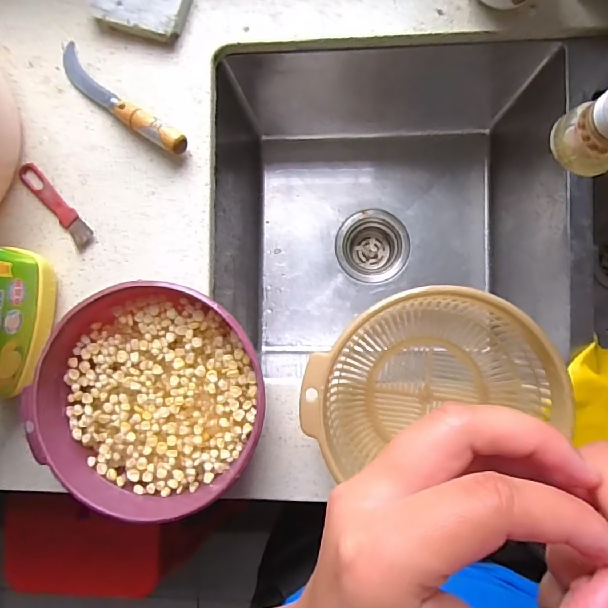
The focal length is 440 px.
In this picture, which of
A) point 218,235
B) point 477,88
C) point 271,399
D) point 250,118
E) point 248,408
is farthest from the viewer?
point 477,88

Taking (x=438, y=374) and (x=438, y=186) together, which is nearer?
(x=438, y=374)

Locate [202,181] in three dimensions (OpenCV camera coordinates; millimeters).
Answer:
(-108, -130, 468)

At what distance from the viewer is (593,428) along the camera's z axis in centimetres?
42.7

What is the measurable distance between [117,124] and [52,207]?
0.11m

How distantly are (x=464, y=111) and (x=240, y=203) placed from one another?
37.5 centimetres

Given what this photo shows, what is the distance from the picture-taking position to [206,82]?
1.544ft

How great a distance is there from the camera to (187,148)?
0.47 m

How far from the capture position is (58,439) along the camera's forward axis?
1.329ft

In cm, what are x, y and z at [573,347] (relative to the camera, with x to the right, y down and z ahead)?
(27.4, 4.4, 44.7)

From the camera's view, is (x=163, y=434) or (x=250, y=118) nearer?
(x=163, y=434)

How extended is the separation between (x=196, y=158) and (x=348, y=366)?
0.889 feet

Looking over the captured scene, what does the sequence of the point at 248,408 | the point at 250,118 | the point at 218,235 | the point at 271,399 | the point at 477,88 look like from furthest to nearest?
the point at 477,88
the point at 250,118
the point at 218,235
the point at 271,399
the point at 248,408

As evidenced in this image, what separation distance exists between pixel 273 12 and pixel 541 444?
0.49 meters

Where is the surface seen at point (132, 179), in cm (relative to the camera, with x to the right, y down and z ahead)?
(-18.4, -13.4, 47.3)

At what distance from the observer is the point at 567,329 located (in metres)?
0.45

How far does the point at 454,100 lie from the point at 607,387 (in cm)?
46.3

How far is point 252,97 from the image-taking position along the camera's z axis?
64.8 cm

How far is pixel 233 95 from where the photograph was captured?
1.728 feet

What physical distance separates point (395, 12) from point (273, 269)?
1.178 ft

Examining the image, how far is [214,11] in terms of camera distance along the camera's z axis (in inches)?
18.59

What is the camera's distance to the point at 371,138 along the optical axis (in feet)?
2.16

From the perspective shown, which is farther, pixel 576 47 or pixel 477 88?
pixel 477 88
